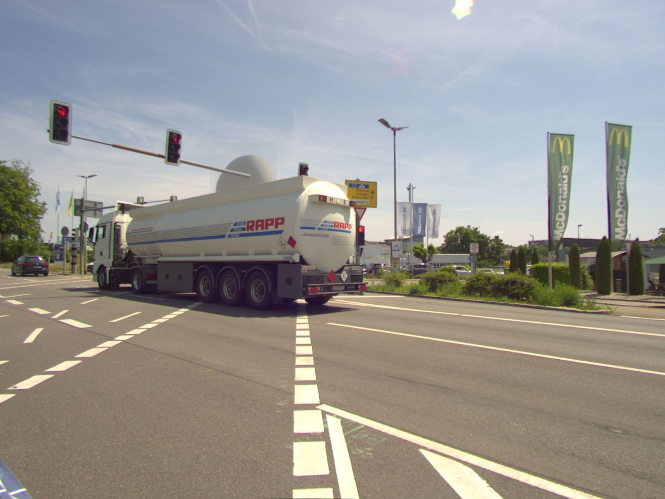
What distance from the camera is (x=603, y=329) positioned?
10.1 metres

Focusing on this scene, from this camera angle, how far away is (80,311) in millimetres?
11682

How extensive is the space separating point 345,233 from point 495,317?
17.1ft

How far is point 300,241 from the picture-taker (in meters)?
10.0

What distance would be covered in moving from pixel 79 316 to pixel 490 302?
43.1 feet

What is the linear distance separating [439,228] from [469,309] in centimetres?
3191

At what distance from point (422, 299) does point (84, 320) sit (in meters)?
12.4

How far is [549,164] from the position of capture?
25.1 m

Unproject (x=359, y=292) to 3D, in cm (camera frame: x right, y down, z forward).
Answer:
(65, 101, 1017)

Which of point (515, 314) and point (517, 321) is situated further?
point (515, 314)

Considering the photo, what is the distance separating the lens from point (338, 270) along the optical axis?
10085 millimetres

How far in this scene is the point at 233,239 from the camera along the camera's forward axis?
38.6ft

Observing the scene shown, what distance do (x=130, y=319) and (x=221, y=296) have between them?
8.86 ft

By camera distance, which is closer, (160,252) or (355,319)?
(355,319)

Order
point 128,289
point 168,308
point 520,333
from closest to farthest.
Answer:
point 520,333, point 168,308, point 128,289

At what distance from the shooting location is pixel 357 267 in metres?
10.5

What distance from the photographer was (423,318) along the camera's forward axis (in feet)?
37.4

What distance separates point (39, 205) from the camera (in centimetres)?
7413

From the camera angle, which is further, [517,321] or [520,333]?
[517,321]

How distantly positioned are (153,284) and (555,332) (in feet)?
41.7

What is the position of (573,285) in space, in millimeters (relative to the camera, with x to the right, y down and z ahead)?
(14736, 2115, 26178)

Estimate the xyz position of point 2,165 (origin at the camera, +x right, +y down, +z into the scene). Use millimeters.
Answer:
(-57581, -14286, 69714)

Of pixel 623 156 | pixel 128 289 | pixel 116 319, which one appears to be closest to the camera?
pixel 116 319
